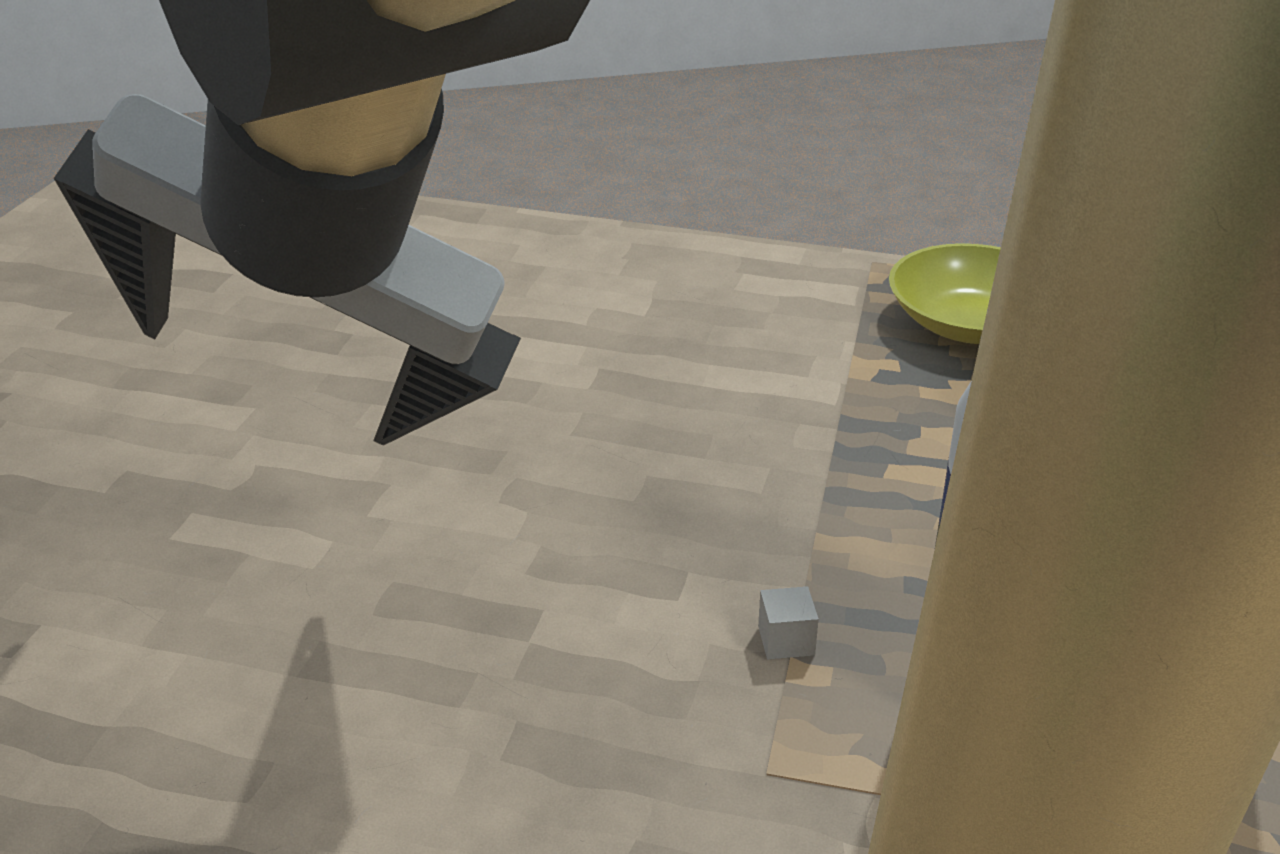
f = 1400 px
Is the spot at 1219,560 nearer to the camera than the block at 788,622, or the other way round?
spot at 1219,560
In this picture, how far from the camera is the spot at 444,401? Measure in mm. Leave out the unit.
551
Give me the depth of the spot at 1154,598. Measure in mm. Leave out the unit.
200
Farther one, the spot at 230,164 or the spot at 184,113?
spot at 184,113
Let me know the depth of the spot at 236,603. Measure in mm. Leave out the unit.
634
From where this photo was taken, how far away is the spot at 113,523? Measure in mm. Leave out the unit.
682
